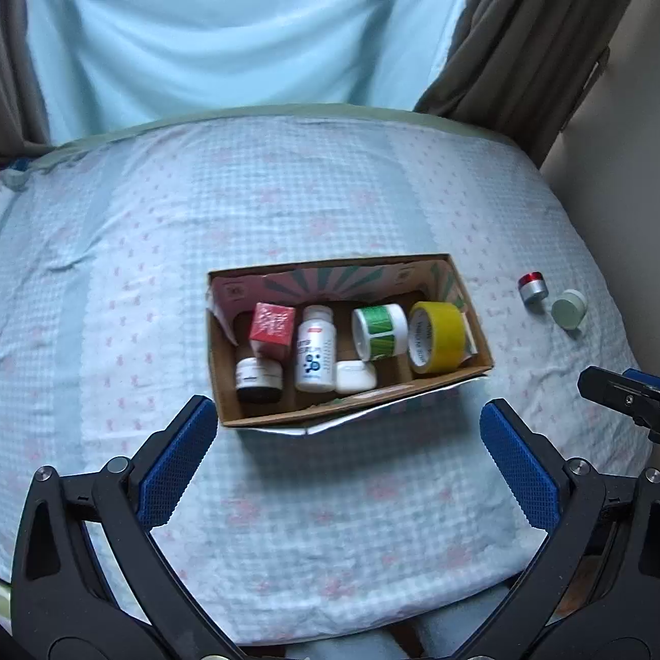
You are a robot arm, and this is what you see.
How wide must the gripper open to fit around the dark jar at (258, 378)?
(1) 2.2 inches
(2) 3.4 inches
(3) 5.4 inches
1
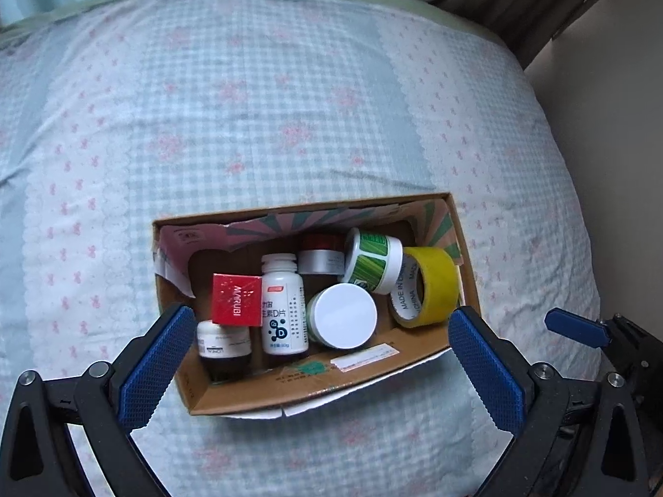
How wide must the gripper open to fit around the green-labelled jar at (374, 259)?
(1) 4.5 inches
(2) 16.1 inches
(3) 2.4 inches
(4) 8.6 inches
3
